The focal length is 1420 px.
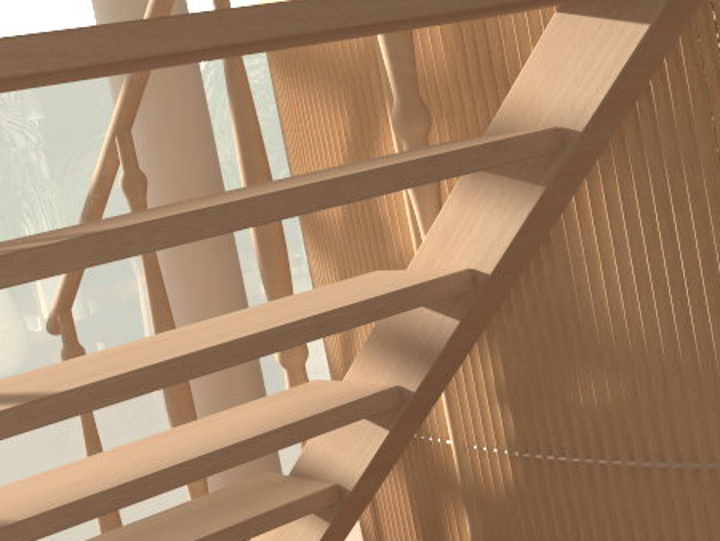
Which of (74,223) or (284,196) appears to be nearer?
(284,196)

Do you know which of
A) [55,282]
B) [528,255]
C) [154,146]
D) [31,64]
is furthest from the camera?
[55,282]

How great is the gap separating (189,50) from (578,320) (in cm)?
98

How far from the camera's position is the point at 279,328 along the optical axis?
5.56ft

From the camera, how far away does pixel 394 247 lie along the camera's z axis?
2306 millimetres

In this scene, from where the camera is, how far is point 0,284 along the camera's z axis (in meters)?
1.28

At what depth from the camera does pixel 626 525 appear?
201cm

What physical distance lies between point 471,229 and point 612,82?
0.33 meters

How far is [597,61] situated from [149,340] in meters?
0.65

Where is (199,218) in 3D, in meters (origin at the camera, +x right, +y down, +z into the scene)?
(-0.16, -0.05, 1.39)

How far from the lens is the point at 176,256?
3.11 m

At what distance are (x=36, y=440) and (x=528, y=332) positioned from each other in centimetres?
304

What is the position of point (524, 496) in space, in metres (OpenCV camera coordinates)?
(0.25, 0.34, 2.16)

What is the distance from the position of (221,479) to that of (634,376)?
1.44 meters

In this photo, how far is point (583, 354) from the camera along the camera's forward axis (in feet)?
6.55

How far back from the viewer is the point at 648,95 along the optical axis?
183 cm

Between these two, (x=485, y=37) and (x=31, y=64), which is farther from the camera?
(x=485, y=37)

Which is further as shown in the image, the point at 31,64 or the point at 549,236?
the point at 549,236

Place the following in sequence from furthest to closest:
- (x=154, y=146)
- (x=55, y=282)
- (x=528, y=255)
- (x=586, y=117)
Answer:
(x=55, y=282) > (x=154, y=146) > (x=528, y=255) > (x=586, y=117)

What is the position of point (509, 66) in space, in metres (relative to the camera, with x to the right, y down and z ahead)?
(0.21, -0.29, 1.97)

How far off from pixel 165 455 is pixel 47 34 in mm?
937

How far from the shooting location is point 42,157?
480 cm

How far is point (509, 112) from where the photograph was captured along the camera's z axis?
5.73 feet
